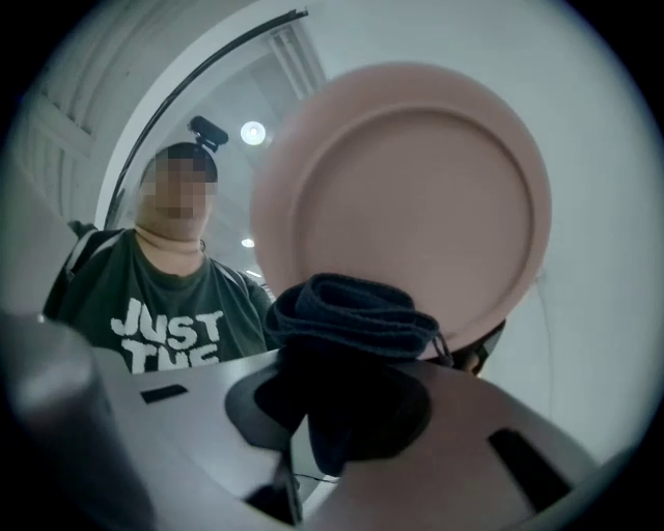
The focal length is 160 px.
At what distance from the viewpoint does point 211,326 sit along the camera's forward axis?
20.5 centimetres

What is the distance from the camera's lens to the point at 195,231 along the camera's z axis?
0.24 metres

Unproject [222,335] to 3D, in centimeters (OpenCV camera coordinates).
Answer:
(-18.5, 11.5, 21.1)

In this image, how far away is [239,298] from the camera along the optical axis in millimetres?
289

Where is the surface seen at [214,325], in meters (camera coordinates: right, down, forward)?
(-0.200, 0.099, 0.211)

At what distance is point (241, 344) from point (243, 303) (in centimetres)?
8.8

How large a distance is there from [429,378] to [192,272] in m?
0.36

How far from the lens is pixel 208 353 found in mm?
175

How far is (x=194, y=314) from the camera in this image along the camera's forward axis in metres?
0.19

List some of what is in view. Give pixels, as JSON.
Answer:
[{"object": "dark cloth", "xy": [351, 317]}]

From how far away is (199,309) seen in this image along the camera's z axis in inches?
8.07

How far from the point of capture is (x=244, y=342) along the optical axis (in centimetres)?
23.9

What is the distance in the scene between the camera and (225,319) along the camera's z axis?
0.767 feet
